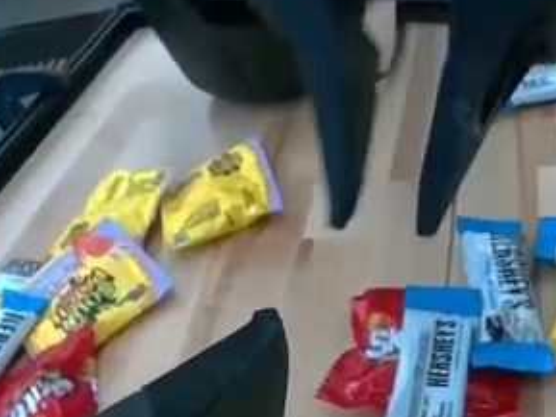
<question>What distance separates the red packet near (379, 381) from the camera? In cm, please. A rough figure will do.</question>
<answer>around 25 cm</answer>
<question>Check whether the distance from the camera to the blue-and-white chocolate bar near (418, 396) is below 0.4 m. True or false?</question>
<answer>true</answer>
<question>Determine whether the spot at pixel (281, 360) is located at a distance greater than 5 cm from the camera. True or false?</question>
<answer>true</answer>
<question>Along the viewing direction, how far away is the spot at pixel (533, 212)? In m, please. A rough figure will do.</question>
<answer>around 0.31 m</answer>
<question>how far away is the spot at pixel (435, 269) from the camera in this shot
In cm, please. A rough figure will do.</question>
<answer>around 30 cm</answer>
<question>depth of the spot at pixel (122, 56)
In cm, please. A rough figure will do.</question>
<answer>around 64 cm</answer>
